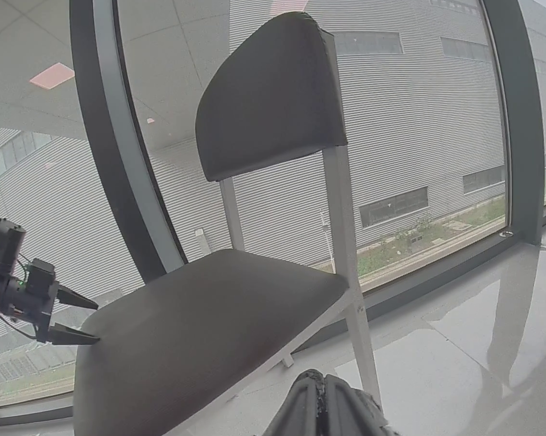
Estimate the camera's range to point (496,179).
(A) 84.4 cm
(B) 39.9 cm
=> A
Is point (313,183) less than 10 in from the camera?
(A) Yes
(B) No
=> B
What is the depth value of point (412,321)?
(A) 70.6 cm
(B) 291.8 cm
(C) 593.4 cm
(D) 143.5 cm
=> A
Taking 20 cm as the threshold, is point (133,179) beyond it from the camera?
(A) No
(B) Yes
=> B
